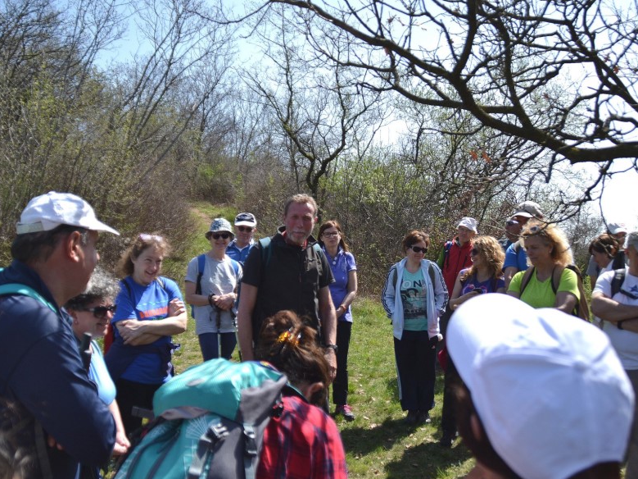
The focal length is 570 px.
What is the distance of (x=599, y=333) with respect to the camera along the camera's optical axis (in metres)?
0.95

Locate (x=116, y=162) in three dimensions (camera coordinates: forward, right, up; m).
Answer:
(12.37, -4.38, 1.66)

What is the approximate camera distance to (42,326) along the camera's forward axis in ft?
5.70

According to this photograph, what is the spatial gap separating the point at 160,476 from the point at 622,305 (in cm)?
369

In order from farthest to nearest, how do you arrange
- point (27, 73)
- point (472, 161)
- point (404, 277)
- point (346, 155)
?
point (346, 155) → point (27, 73) → point (404, 277) → point (472, 161)

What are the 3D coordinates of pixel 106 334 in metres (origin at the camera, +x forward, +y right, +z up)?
(4.21, -1.58, -0.70)

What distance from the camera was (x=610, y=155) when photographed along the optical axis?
304 centimetres

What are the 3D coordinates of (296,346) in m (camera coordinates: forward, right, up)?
(2.56, -0.10, -0.48)

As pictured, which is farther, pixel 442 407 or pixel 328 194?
pixel 328 194

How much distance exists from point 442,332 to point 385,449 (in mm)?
1319

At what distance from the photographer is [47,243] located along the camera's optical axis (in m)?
1.95

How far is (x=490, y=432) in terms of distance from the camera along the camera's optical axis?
2.97 ft

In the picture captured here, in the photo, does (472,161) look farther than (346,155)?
No

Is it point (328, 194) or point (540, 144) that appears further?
point (328, 194)

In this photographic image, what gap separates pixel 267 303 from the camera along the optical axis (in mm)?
4061

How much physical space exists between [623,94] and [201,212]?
2499 centimetres

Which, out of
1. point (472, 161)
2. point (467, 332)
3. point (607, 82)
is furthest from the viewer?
point (472, 161)

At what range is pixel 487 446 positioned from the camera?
3.09 feet

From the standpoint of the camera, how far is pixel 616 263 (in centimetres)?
606

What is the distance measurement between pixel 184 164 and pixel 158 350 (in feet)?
74.2

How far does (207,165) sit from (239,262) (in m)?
24.9

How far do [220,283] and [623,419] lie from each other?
207 inches

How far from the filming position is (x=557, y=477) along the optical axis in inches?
33.3
